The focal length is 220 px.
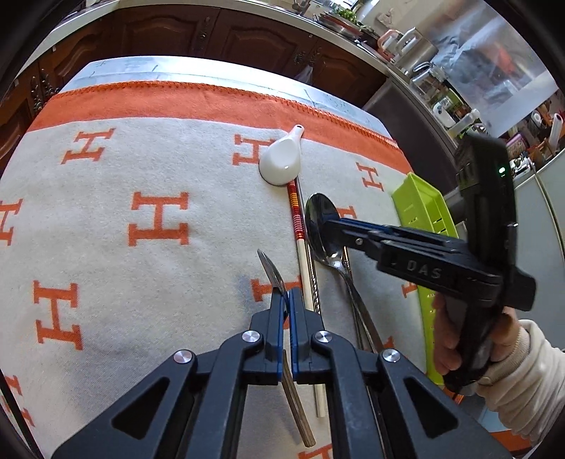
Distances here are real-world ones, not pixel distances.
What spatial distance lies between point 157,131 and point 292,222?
6.26 inches

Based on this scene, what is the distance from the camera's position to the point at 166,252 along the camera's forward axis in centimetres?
13.4

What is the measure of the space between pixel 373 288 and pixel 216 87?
0.31 meters

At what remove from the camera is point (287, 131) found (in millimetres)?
240

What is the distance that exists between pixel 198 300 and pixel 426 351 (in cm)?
26.8

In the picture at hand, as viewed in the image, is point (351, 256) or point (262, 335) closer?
point (262, 335)

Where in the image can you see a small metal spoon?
(272, 270)

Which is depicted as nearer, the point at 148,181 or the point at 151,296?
the point at 151,296

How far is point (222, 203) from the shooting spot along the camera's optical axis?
0.548 ft

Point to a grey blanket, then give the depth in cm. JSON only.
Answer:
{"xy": [106, 247], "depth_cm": 11.4}

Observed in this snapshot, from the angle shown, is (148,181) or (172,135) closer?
(148,181)

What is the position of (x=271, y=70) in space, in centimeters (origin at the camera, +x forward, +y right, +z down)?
(63.5, -3.8, -63.9)

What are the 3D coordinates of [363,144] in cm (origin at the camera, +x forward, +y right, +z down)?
(32.5, 14.0, -16.2)

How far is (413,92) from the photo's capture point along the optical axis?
597 millimetres

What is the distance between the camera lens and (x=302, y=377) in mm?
65

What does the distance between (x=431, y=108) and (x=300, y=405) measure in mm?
1023

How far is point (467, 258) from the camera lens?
9.3 cm

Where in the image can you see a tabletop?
(117,72)

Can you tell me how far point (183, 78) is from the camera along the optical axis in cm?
21.7

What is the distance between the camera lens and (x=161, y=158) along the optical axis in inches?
6.21
